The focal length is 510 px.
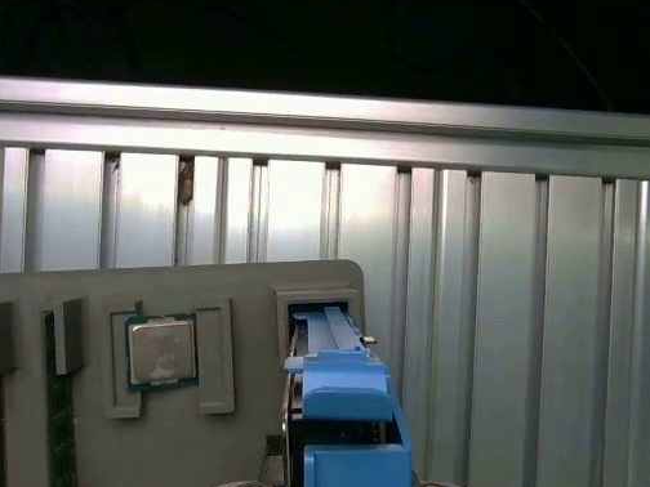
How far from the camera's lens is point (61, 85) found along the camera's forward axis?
26.9 cm

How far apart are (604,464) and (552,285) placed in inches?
4.23

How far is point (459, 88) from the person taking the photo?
3.668ft

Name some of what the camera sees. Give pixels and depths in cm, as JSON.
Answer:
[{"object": "ribbed metal worktop", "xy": [541, 333], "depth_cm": 29.2}, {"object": "chip", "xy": [163, 352], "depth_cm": 25.6}, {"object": "memory stick", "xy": [61, 434], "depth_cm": 24.5}, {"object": "disk", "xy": [354, 461], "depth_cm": 10.7}, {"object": "grey tray", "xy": [245, 294], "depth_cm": 26.8}]

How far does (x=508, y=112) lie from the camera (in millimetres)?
292

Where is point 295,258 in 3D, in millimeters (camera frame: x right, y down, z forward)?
(-16, 8, 279)

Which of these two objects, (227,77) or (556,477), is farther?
(227,77)

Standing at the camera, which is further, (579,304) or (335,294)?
(579,304)

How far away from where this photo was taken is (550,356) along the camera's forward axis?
291mm

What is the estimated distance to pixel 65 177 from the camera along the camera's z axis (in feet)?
0.886

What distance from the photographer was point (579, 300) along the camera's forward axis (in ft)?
0.964

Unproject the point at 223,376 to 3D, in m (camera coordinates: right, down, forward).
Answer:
(-0.052, 0.069, 0.260)

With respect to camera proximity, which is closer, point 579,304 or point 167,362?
point 167,362

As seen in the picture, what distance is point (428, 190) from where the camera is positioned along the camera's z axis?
0.288 m

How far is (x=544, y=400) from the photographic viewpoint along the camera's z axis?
0.290 metres

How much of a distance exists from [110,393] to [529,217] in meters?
0.246

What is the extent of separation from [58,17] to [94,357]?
3.414 feet

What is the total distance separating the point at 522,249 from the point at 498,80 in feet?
3.102
